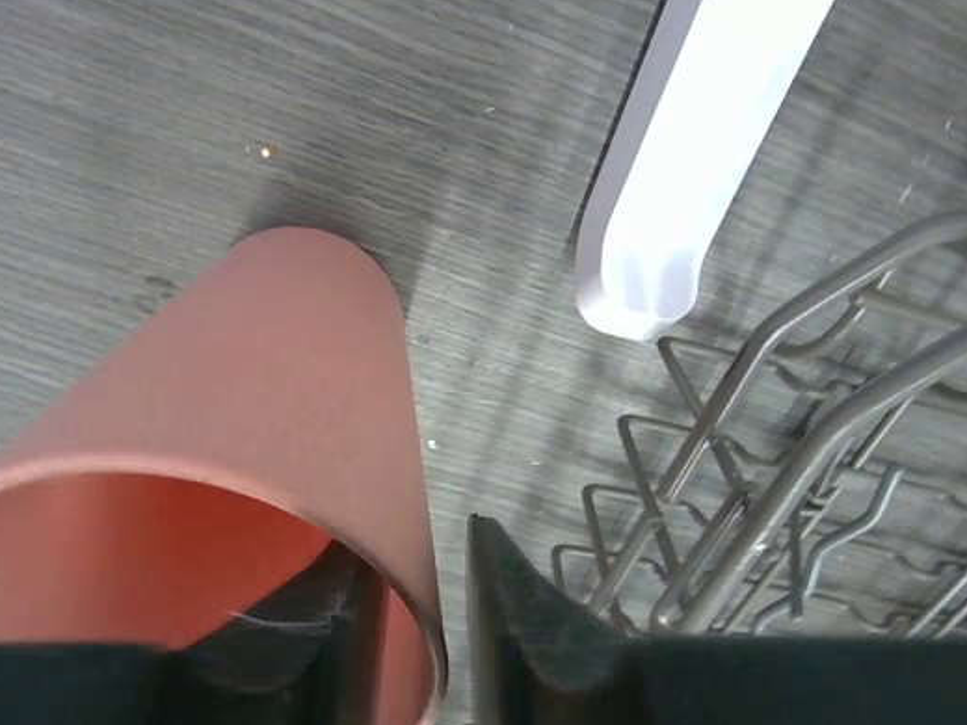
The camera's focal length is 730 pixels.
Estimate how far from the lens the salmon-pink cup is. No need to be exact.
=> Approximately 10cm
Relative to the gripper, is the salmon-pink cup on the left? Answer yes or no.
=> Yes
